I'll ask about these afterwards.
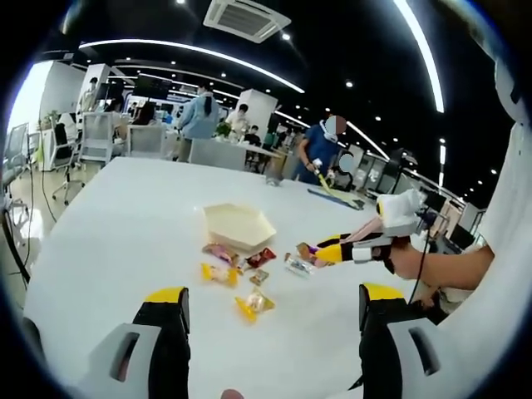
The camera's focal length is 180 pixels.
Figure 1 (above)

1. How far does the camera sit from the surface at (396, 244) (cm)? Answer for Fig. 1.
23.8 centimeters
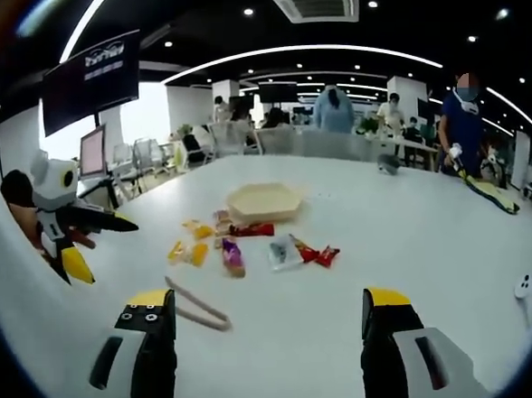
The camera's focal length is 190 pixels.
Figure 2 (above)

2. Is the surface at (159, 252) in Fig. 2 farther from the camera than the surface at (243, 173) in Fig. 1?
no
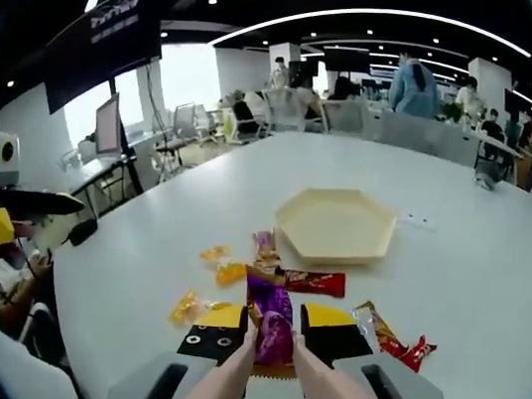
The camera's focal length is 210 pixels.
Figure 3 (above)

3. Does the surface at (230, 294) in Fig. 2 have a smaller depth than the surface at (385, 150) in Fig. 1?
yes
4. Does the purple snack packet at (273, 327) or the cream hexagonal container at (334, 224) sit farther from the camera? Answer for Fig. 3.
the cream hexagonal container
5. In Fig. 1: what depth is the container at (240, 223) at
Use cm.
52.9 centimeters
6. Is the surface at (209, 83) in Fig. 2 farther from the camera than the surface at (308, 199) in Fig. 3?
yes
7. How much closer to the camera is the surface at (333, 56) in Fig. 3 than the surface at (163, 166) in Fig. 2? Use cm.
188.4 centimeters
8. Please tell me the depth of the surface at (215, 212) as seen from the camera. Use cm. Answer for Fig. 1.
51.7 centimeters
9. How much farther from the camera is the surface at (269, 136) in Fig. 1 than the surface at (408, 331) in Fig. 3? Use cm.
398.2 centimeters
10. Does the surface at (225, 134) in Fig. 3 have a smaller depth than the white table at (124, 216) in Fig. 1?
no
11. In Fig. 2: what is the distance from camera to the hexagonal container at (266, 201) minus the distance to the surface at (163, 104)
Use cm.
-401.4 centimeters
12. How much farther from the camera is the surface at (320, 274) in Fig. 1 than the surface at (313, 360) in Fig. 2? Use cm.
27.7 centimeters
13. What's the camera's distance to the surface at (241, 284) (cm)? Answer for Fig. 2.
27.8 centimeters
